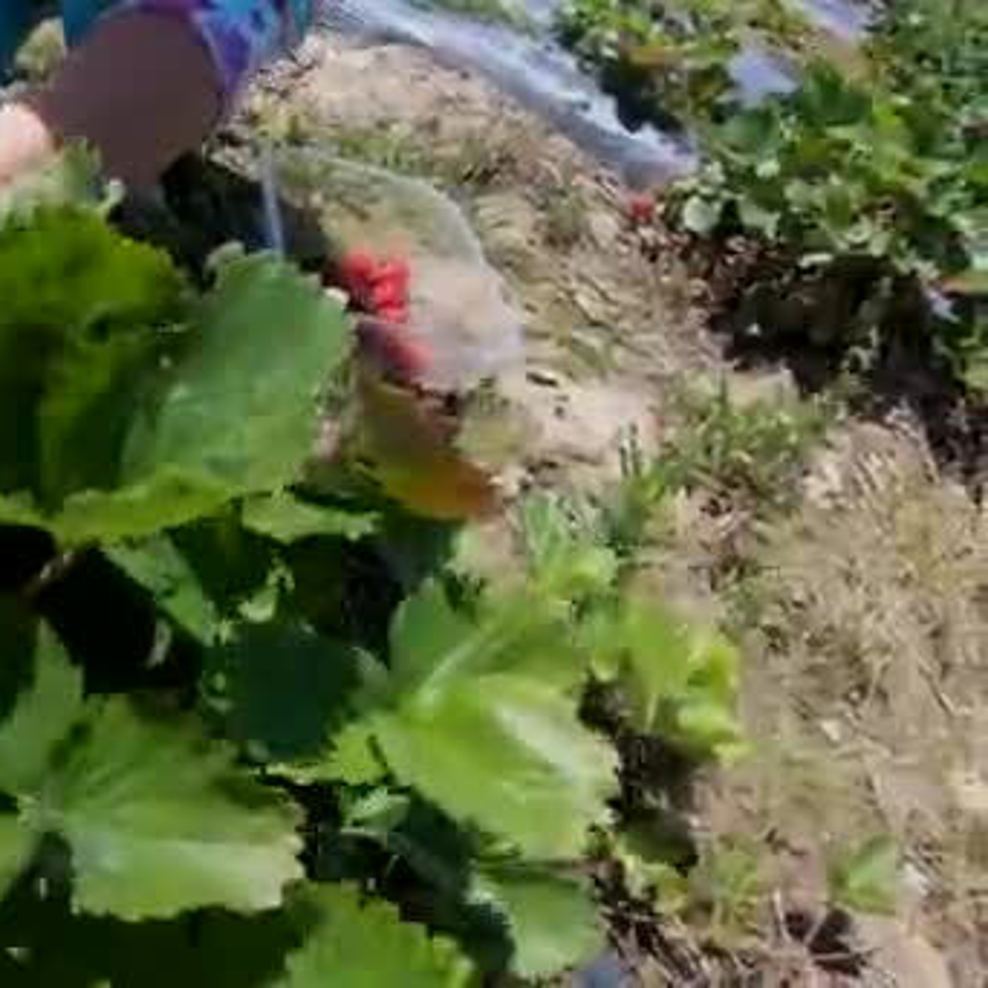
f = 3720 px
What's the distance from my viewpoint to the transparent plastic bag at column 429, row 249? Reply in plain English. The transparent plastic bag at column 429, row 249 is at a depth of 2.03 metres.
